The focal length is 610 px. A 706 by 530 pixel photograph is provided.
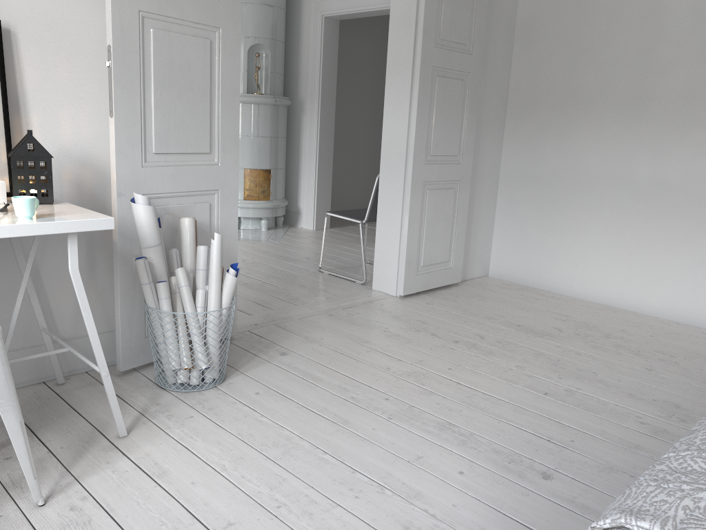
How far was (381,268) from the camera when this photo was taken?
4159 mm

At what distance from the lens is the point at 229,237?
9.77ft

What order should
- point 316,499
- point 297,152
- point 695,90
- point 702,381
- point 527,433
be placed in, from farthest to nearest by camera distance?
point 297,152, point 695,90, point 702,381, point 527,433, point 316,499

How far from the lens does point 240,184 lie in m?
6.09

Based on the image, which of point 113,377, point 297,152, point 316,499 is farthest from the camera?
point 297,152

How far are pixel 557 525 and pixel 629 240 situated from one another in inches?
109

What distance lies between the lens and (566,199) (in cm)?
436

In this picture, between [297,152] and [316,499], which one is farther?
[297,152]

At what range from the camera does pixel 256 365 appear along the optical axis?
2818 mm

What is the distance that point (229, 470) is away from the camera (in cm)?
196

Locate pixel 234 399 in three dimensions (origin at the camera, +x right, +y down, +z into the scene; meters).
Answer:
(-0.48, 0.55, 2.46)

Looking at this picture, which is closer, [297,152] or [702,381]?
[702,381]

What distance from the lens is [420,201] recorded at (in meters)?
3.98

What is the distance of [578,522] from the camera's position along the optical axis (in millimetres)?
1797

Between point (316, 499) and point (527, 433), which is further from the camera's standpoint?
point (527, 433)

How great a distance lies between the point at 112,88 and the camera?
7.71 ft

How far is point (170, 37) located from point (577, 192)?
2963 mm

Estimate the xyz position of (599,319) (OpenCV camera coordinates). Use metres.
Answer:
(1.55, 0.35, 3.85)

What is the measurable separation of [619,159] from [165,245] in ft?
9.86

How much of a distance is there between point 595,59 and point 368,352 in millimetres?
2606

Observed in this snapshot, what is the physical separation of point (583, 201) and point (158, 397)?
3.16 m

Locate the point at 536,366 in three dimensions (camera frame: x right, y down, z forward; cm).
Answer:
(90, 51, 299)

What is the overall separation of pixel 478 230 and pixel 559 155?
787 millimetres
